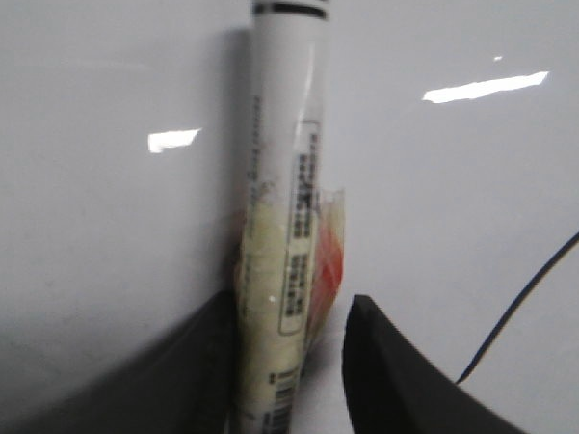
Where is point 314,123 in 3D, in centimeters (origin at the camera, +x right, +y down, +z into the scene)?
(0.5, -1.7, 8.8)

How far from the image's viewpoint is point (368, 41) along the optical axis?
0.11 m

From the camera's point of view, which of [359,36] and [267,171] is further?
[359,36]

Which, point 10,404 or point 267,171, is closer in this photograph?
point 267,171

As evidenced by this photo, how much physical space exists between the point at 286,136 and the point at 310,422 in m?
0.08

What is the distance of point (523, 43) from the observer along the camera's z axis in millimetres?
124

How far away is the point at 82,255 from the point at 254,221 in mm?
43

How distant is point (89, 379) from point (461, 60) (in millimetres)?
121

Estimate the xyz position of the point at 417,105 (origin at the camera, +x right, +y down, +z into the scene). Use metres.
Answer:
(0.033, -0.028, 0.120)

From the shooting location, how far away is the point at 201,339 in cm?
9.2

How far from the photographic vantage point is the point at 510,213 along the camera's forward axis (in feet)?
0.44

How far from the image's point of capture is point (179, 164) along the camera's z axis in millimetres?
108

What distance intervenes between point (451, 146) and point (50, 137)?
9.6 cm

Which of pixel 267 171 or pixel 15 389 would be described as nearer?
pixel 267 171

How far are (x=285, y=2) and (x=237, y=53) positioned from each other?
2.4 centimetres

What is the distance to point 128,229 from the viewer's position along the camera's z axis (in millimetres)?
109

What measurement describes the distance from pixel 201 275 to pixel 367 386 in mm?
46

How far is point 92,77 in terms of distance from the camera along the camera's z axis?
99mm

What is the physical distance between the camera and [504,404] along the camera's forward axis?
0.504ft

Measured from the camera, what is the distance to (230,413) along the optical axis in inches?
4.01

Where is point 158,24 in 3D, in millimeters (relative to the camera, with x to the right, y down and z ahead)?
(-28, -41, 99)
